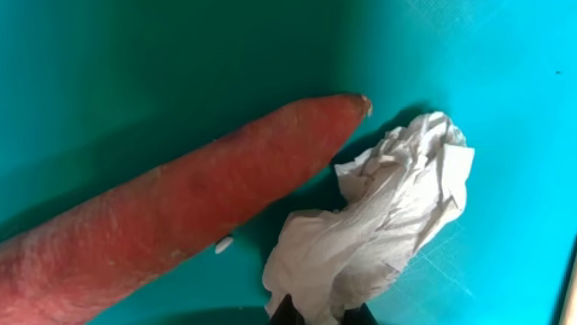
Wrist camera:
(1) What depth would a depth sensor at the camera report for the surface at (408, 288), in m? No need to be exact.
Solution: 0.11 m.
(2) If you stretched a string from the surface at (211, 254) straight to the carrot at (143, 245), how long would it be, in m? No need to be exact.
Solution: 0.03 m.
(3) Not the pixel distance, the real one: how far is the surface at (70, 121) from the crumpled white wrapper at (383, 216), in m? No need to be exact.
Solution: 0.07 m.
(4) depth from camera for the crumpled white wrapper at (383, 216)
[m] No need to be exact.
Solution: 0.08 m.
(5) depth of the surface at (254, 34)
[m] No need to be exact.
Solution: 0.08 m.
(6) Guess how far the carrot at (143, 245) is from the lens. [m] No need to be exact.
Solution: 0.08 m.
(7) From this vantage point, how far off is the surface at (70, 121), in m? No need to be exact.
Solution: 0.09 m.
